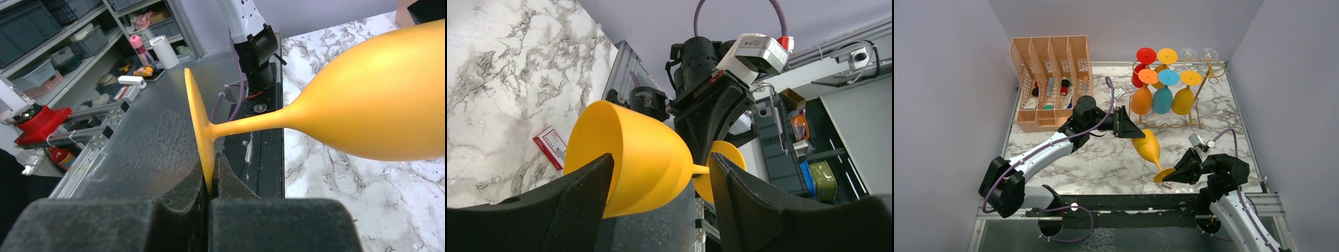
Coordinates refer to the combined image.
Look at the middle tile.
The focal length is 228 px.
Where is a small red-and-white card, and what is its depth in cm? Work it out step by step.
Location: (552, 146)
Edges: (545, 154), (563, 141)
Size in pixels = √((563 − 545)² + (154 − 141)²) = 22 px
True size ≈ 3.5 cm
Distance from the camera = focal length × true size / size in pixels = 228 × 3.5 / 22 = 36.3 cm
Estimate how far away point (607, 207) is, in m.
0.141
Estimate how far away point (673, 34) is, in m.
0.685
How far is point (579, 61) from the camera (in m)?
0.509
